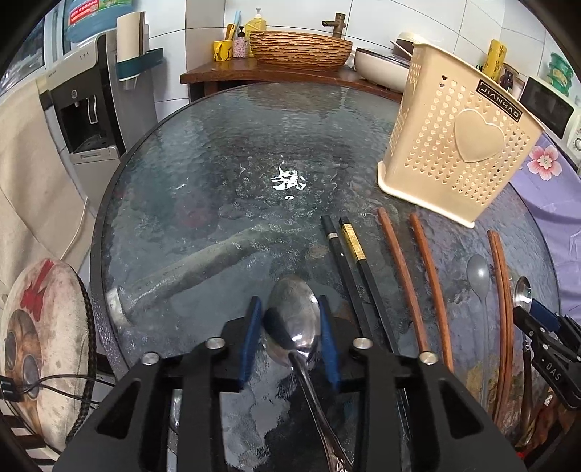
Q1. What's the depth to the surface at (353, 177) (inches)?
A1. 8.8 inches

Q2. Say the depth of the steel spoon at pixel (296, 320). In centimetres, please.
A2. 11.2 centimetres

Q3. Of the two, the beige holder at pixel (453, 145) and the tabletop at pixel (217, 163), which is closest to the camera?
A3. the beige holder

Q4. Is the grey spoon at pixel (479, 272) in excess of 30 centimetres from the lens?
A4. no

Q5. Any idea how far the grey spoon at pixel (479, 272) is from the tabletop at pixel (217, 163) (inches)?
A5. 11.1 inches

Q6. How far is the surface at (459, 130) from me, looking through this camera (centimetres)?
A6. 12.9 centimetres

